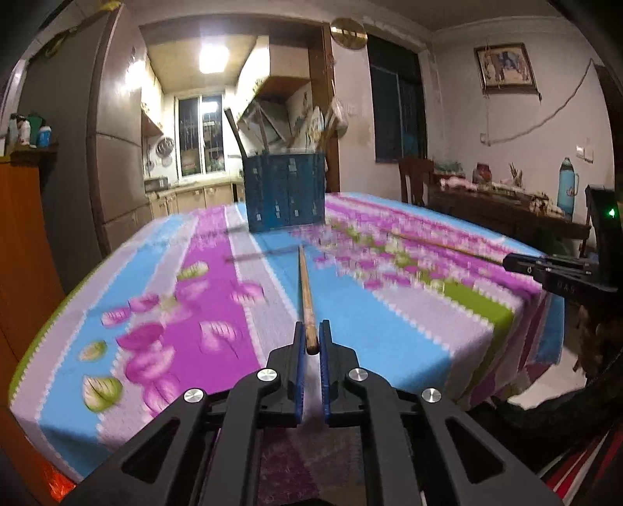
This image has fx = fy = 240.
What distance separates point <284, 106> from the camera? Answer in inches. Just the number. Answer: 84.5
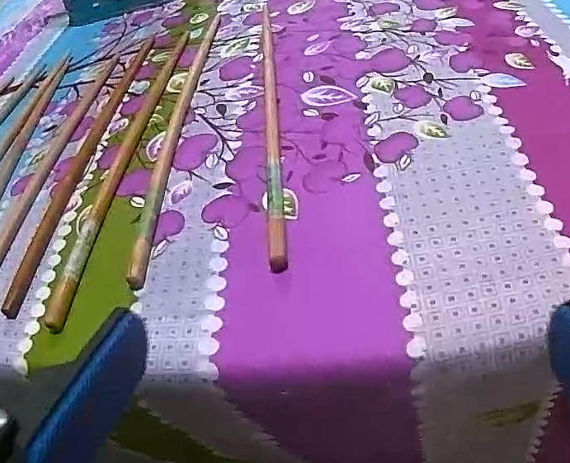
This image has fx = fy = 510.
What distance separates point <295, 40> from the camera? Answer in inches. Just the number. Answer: 11.6
